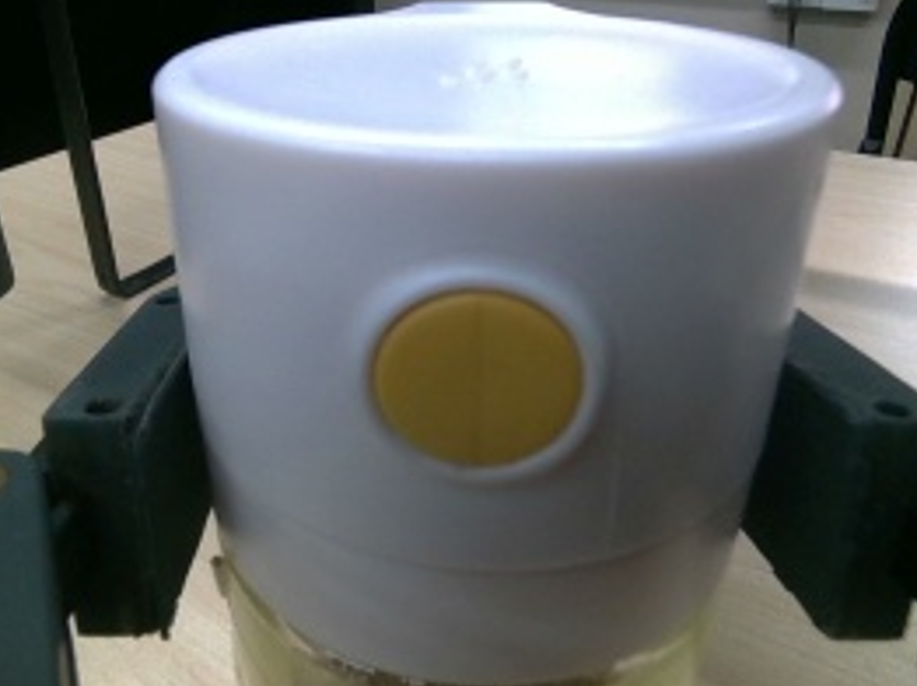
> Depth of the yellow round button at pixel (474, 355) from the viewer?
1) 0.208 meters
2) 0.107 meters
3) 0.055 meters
3
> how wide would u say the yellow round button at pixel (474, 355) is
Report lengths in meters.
0.015 meters
